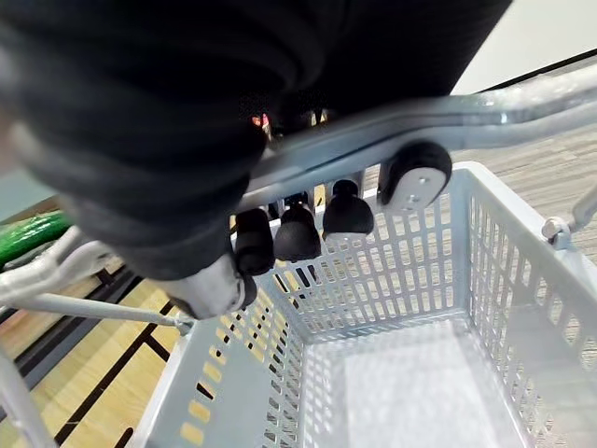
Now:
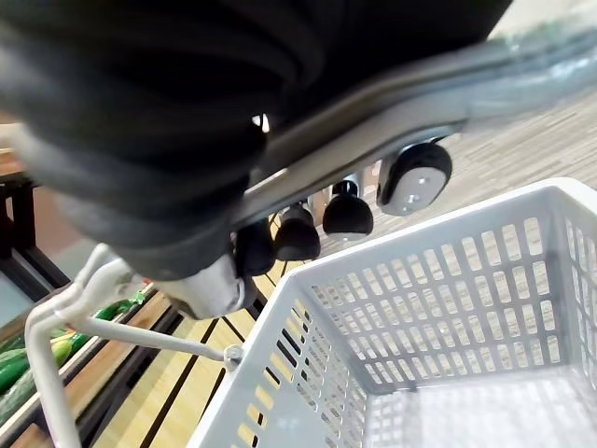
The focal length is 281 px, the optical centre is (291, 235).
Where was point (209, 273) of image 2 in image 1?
on the gripper
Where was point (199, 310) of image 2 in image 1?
on the gripper
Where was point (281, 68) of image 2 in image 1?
on the gripper
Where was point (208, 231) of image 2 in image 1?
on the gripper
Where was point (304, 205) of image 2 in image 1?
on the gripper
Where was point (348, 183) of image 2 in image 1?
on the gripper
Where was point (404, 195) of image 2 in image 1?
on the gripper
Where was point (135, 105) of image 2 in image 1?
on the gripper
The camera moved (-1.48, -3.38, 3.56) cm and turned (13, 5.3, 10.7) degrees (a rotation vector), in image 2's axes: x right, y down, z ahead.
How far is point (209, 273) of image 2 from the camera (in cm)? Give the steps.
Same point in image 1: it moves with the camera, so can't triangulate
Depth by eye ~ 8.0 cm
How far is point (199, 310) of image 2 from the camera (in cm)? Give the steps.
Same point in image 1: it moves with the camera, so can't triangulate
Depth by eye ~ 9.2 cm
